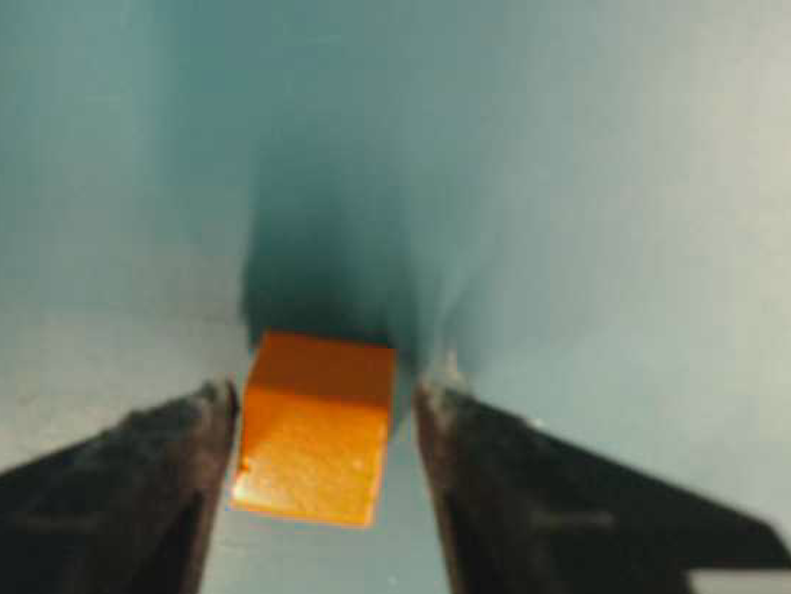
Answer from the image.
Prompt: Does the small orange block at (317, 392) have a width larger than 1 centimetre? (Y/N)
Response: Y.

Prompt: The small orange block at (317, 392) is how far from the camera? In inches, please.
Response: The camera sees the small orange block at (317, 392) at a depth of 6 inches.

